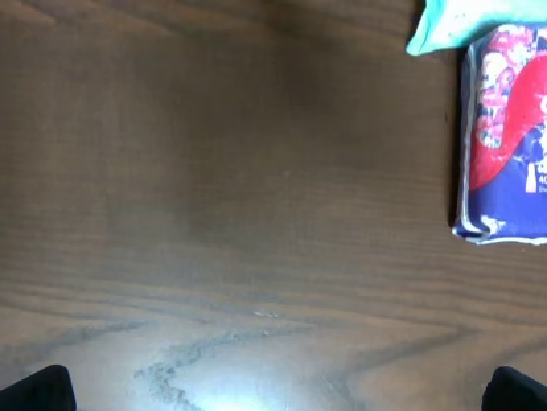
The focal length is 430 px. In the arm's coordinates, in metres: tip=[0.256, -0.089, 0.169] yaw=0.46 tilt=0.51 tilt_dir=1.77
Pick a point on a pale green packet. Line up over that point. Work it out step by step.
Pale green packet: at (457, 20)
Going straight down, the gripper lands at: (235, 301)
Gap right in the picture ≈ 0.146 m
Gap up in the picture ≈ 0.189 m
Picture right, in the arm's axes = (cos(yaw), sin(yaw)) = (cos(0.46), sin(0.46)) = (0.896, 0.444)
Picture up, in the arm's axes = (-sin(yaw), cos(yaw)) = (-0.444, 0.896)
Move = gap right × picture right + gap up × picture up = 0.146 × (0.896, 0.444) + 0.189 × (-0.444, 0.896) = (0.047, 0.234) m
New position = tip + move = (0.256, -0.089) + (0.047, 0.234) = (0.303, 0.145) m
Distance to move = √(0.047² + 0.234²) = 0.239 m
Lined up already (within 0.02 m)? 0.239 ≥ 0.02, so no
